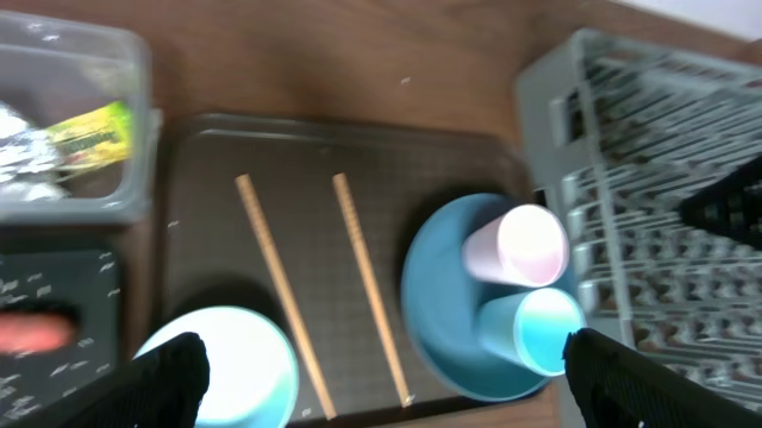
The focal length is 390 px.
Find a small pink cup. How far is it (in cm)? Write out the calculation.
Position in the image: (517, 249)
Opposite edges: (464, 246), (567, 246)
Apparent size = 567 - 464 = 103 px
Physical size ≈ 9.9 cm
Depth = focal length · physical size / apparent size = 390 · 9.9 / 103 = 37.5 cm
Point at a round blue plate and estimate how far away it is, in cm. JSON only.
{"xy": [445, 296], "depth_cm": 41.1}
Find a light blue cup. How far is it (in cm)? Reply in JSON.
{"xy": [250, 397], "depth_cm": 32.3}
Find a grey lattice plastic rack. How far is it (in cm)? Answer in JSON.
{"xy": [641, 111], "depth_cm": 53.9}
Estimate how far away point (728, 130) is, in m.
0.604
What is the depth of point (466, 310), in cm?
41.5
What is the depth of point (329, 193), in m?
0.395
